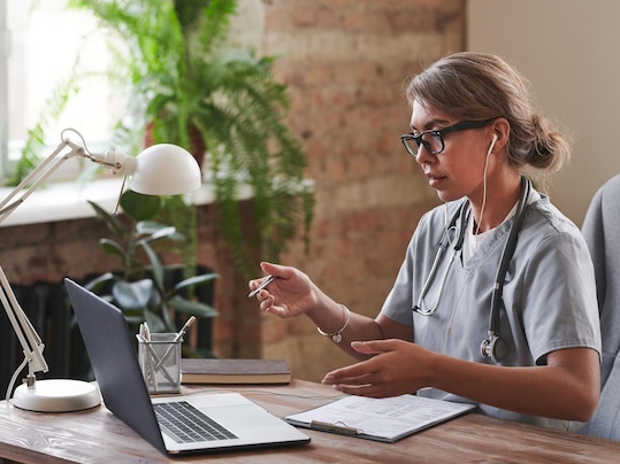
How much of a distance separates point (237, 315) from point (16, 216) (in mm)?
1060

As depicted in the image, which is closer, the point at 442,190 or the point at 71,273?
the point at 442,190

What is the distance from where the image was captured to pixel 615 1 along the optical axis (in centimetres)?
398

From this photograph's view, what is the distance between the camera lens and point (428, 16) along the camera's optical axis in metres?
4.31

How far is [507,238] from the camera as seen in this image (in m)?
2.15

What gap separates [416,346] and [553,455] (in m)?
0.29

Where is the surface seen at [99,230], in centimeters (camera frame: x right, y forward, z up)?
(-63, 325, 1)

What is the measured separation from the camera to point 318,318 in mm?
2302

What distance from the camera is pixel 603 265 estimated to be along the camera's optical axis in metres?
2.39

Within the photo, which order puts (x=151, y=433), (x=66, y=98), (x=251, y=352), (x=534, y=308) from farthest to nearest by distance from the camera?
1. (x=251, y=352)
2. (x=66, y=98)
3. (x=534, y=308)
4. (x=151, y=433)

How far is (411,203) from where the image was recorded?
4369 mm

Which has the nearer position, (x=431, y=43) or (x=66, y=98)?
(x=66, y=98)

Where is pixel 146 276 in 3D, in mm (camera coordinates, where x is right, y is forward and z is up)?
(-473, 3154, -128)

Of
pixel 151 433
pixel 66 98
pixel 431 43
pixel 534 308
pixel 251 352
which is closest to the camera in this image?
pixel 151 433

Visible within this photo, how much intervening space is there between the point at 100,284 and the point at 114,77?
0.65 m

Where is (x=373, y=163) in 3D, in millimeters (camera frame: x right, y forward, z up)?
(240, 4136, 259)

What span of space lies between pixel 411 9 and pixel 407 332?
6.91 ft

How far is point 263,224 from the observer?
3358 millimetres

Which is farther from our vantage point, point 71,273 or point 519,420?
point 71,273

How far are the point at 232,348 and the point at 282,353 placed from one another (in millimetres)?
178

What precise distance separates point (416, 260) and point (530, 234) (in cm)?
35

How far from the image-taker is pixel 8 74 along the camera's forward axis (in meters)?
3.11

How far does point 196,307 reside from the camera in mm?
3020
